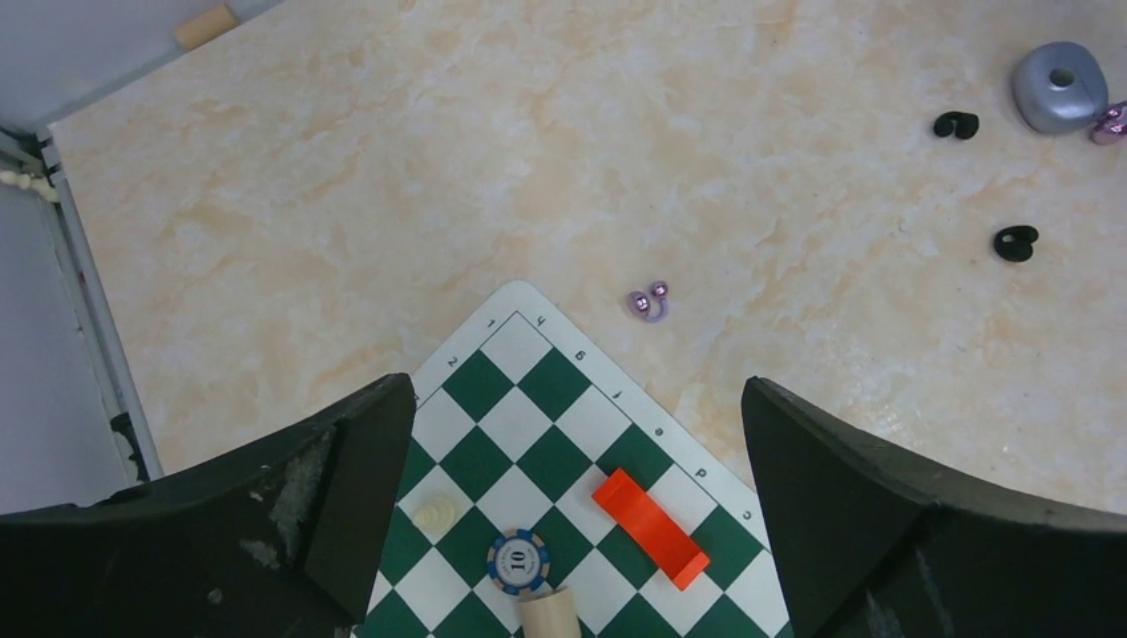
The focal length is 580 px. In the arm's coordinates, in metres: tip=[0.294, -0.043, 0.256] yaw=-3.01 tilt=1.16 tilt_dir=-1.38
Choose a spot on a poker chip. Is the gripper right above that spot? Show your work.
Poker chip: at (516, 560)
Spot straight below the gripper: (620, 451)
Gap right in the image: about -0.066 m
Gap up in the image: about -0.068 m
Image right, in the arm's axes = (cos(yaw), sin(yaw)) = (cos(-3.01), sin(-3.01)) = (-0.991, -0.131)
Image up, in the arm's axes = (-sin(yaw), cos(yaw)) = (0.131, -0.991)
Move = gap right * image right + gap up * image up = -0.066 * (-0.991, -0.131) + (-0.068) * (0.131, -0.991) = (0.056, 0.076) m
Goal = tip + move = (0.294, -0.043) + (0.056, 0.076) = (0.350, 0.033) m
Distance to move = sqrt(0.056^2 + 0.076^2) = 0.094 m
Lined up (within 0.02 m)? 0.094 >= 0.02, so no
